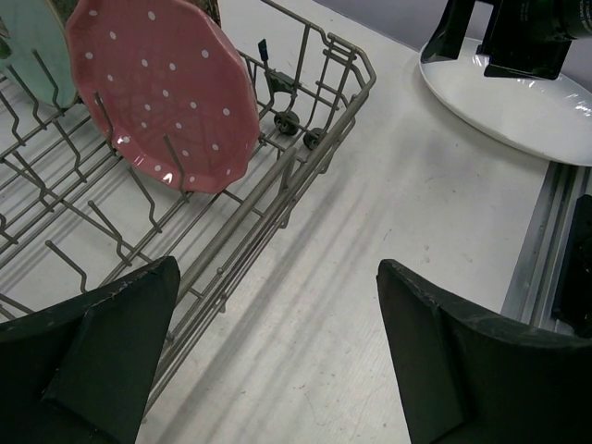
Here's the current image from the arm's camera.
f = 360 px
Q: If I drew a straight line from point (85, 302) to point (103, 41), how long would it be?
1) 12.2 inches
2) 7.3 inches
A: 1) 12.2 inches
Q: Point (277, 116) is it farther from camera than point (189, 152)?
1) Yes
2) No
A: 1) Yes
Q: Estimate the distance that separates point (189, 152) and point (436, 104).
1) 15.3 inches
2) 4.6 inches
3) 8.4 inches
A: 1) 15.3 inches
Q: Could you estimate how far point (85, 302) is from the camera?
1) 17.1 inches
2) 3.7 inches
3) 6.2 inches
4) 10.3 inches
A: 2) 3.7 inches
